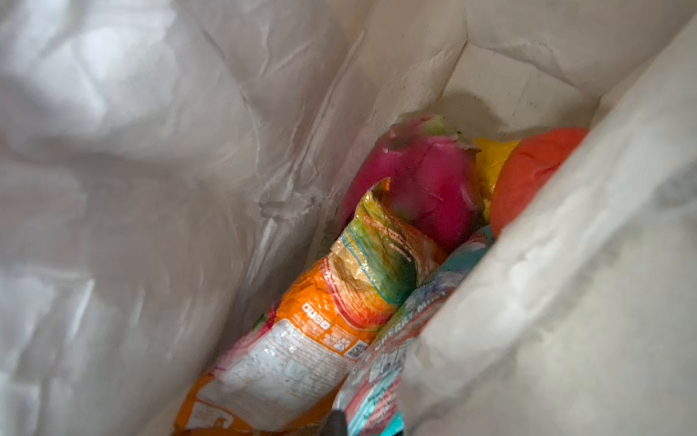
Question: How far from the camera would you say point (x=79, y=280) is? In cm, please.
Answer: Point (x=79, y=280) sits about 10.3 centimetres away.

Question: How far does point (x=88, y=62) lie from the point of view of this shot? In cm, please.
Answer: 8.8 centimetres or so.

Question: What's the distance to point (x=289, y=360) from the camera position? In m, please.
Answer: It's 0.173 metres away.

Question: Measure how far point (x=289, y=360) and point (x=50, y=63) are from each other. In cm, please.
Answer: Around 13.6 centimetres.

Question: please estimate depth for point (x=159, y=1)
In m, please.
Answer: That's 0.095 metres.

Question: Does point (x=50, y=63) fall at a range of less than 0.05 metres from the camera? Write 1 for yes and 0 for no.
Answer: 0

